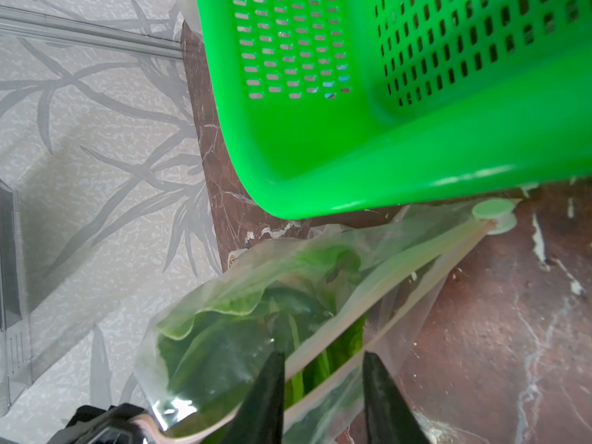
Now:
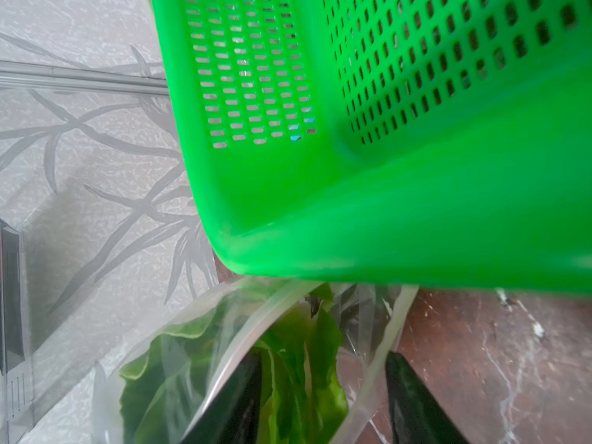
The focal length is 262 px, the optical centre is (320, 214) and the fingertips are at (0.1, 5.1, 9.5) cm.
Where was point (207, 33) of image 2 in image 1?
out of view
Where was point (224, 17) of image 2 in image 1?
out of view
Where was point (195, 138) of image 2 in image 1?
[230, 85]
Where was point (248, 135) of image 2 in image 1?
[284, 88]
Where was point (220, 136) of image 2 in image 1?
[256, 86]
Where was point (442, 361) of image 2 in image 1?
[466, 321]
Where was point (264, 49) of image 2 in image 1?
out of view
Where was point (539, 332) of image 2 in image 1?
[576, 290]
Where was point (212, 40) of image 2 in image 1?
out of view
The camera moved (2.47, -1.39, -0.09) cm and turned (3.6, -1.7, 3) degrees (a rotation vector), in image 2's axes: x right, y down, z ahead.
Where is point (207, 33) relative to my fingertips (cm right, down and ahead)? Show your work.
Match in image 1: out of view, so can't triangulate
Depth: about 16.2 cm
Right of the camera: about -7.0 cm
Down from the camera: about -10.5 cm
Offset = (right, down, depth) - fingertips = (-7.0, -10.5, 16.2) - (0.1, 5.1, 9.5) = (-7.1, -15.6, 6.7) cm
Is that point where the fingertips would close? no
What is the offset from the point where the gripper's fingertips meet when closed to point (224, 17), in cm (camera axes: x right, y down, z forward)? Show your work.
Match in image 1: out of view, so can't triangulate
Depth: about 16.7 cm
Right of the camera: about -6.2 cm
Down from the camera: about -11.7 cm
Offset = (right, down, depth) - fingertips = (-6.2, -11.7, 16.7) - (0.1, 5.1, 9.5) = (-6.3, -16.8, 7.2) cm
Is that point where the fingertips would close? no
